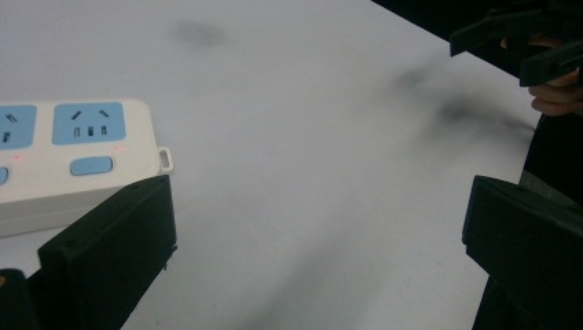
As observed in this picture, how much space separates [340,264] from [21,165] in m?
0.179

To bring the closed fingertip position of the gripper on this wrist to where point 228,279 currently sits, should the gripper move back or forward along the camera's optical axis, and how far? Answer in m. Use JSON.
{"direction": "forward", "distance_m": 0.052}

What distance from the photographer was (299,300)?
168 mm

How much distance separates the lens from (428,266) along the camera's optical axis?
0.672 ft

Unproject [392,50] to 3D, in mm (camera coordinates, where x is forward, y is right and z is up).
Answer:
(428, 145, 166)

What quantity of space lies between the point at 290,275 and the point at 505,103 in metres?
0.408

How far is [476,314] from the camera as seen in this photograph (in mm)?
191

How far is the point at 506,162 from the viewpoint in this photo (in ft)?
1.035

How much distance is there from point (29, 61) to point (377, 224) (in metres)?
0.296

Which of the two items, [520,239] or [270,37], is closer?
[520,239]

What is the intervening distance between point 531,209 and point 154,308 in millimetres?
158

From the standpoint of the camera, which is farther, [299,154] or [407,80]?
[407,80]

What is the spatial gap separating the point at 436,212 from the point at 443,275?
0.180 ft

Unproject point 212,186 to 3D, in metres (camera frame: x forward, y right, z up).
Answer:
(0.202, -0.054, -0.014)

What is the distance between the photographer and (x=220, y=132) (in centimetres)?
23.6

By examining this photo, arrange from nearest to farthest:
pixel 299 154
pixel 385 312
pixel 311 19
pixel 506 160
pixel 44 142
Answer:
pixel 44 142 → pixel 385 312 → pixel 299 154 → pixel 506 160 → pixel 311 19

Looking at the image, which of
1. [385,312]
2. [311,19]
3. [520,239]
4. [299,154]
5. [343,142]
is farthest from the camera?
[311,19]

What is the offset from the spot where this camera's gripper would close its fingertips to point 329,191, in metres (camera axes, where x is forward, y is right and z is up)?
(0.112, 0.019, -0.013)

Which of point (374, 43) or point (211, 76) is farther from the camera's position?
point (374, 43)

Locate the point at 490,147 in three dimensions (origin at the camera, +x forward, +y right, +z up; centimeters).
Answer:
(32.6, 21.8, 1.9)

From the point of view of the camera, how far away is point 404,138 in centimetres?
29.6

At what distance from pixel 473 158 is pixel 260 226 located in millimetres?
239

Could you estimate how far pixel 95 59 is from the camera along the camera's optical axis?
0.830 feet

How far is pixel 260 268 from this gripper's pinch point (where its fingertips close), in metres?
0.085

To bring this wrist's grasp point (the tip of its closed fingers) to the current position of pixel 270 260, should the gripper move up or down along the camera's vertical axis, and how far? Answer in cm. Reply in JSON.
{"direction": "down", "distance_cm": 5.0}

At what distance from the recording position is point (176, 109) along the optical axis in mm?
240

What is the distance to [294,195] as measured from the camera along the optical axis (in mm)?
214
